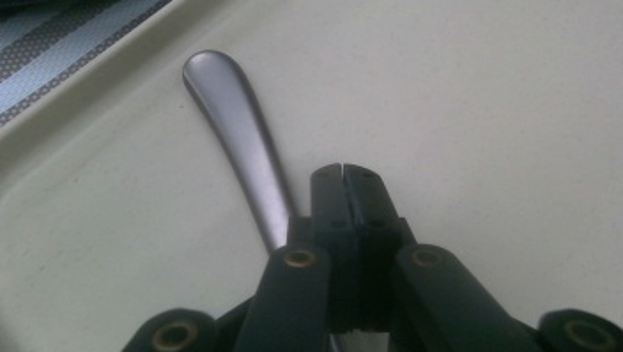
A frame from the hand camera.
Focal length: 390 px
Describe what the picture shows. A black robotic gripper is in front of a shiny silver utensil handle lying on a pale, lightly speckled surface, with a patterned strip in the upper left corner.
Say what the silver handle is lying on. A pale, speckled surface.
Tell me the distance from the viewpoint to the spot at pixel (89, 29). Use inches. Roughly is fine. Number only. 5
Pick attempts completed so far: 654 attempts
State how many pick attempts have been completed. 654 attempts.
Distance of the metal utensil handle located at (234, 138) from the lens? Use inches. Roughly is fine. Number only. 5
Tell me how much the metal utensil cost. I can't tell its price from the photo.
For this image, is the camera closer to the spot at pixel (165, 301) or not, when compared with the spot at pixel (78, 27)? yes
